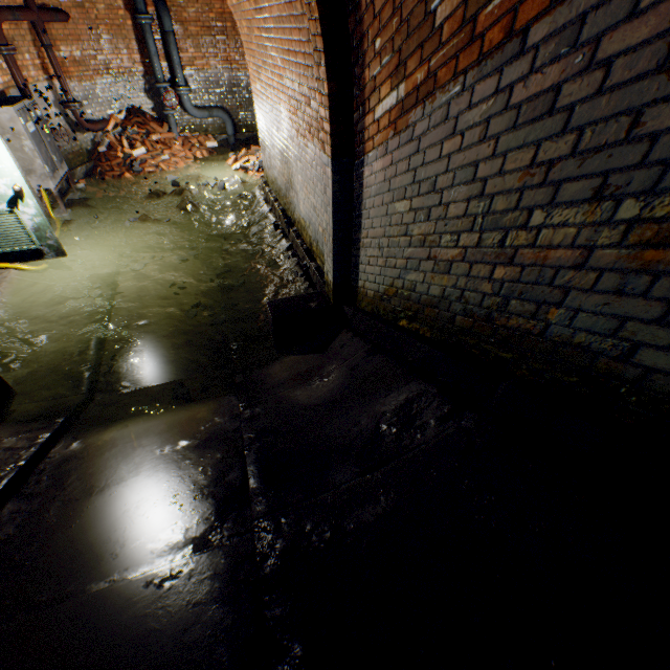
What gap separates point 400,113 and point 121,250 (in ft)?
20.5

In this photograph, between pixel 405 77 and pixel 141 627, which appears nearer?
pixel 141 627

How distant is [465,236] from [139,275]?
588 centimetres

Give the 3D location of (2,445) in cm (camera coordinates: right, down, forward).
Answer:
(-290, 96, 292)

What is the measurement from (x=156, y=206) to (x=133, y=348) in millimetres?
4179

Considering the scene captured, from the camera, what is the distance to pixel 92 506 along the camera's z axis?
7.23ft

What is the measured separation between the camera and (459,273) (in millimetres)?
1998

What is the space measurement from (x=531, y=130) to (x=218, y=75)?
1179cm

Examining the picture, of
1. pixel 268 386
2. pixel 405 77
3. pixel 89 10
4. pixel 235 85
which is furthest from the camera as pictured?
pixel 235 85

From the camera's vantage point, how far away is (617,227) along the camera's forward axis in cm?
115

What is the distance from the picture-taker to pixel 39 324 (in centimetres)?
462

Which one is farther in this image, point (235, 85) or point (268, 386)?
point (235, 85)

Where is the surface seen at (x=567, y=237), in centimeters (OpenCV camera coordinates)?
(92, -39, 132)

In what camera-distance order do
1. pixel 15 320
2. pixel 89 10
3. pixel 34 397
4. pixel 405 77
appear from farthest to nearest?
pixel 89 10, pixel 15 320, pixel 34 397, pixel 405 77

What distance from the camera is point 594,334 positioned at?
132cm

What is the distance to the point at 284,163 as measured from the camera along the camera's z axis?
557cm

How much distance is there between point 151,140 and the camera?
9.10 metres

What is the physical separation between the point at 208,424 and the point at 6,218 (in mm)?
4808

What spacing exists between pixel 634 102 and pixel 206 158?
1050 centimetres

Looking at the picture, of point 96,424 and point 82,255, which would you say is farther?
point 82,255

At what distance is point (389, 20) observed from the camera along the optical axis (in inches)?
77.5

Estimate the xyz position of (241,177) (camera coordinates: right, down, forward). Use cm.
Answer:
(-246, -414, 881)

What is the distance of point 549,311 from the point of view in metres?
1.48
